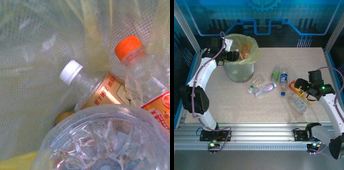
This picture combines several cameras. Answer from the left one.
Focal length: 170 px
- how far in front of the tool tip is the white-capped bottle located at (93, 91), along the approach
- 10.3 cm
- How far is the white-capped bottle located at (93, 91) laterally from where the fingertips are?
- left by 1.9 cm
